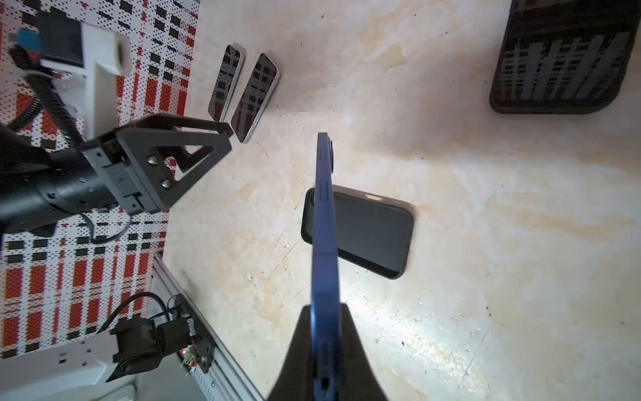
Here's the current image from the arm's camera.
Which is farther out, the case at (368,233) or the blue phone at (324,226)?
The case, by depth.

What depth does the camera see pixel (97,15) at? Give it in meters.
0.513 metres, roughly.

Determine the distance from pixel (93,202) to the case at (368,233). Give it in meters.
roughly 0.276 metres

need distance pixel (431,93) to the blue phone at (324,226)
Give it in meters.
I get 0.217 metres.

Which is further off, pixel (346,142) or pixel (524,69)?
Pixel (346,142) is further.

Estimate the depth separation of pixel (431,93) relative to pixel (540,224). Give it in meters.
Around 0.054 metres deeper.

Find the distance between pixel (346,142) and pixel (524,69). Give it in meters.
Close to 0.178 metres.

